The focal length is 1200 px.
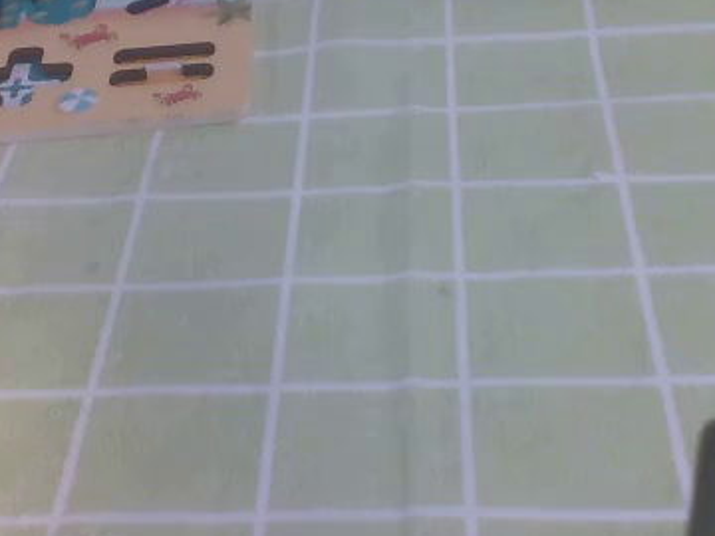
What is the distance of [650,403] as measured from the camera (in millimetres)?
282

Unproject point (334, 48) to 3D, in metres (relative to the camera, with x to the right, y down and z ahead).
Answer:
(-0.008, -0.074, 0.406)

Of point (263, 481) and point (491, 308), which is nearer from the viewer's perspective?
point (263, 481)

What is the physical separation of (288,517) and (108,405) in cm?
5.8

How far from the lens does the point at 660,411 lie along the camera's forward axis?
0.917 ft

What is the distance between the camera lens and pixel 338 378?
0.295 metres

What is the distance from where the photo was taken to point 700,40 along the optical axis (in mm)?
392

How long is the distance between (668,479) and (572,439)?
22mm

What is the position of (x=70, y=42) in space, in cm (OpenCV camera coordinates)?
(-10.0, -7.8, 41.5)

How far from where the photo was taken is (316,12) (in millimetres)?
424

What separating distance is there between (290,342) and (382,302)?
0.088 ft

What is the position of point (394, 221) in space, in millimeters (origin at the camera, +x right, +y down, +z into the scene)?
(10, -13, 337)

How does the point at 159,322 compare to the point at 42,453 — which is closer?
the point at 42,453

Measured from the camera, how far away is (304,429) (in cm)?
28.3

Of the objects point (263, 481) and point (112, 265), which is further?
point (112, 265)

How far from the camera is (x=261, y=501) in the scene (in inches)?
10.57

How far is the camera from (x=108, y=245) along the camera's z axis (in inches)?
13.35

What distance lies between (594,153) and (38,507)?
0.186m

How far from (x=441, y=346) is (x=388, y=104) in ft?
0.351

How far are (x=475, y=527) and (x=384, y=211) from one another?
0.110 metres

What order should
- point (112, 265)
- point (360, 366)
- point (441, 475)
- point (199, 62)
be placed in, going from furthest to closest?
point (199, 62), point (112, 265), point (360, 366), point (441, 475)

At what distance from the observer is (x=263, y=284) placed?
1.057ft

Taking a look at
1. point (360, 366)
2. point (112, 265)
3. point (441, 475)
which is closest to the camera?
point (441, 475)
